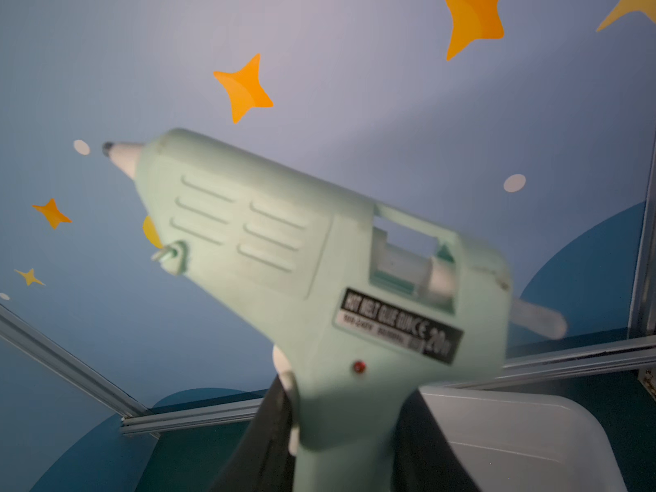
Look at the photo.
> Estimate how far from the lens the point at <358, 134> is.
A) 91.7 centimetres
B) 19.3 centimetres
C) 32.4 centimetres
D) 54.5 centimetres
C
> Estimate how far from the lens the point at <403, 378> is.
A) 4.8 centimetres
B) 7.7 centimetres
B
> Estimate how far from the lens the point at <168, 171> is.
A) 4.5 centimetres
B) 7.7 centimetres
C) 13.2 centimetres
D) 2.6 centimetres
B
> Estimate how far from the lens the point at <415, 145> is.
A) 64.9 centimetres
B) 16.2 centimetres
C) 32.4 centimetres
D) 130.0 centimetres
C
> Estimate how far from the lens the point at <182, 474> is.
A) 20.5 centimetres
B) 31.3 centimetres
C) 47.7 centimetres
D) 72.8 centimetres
D
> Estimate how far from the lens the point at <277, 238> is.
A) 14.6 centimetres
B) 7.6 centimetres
B
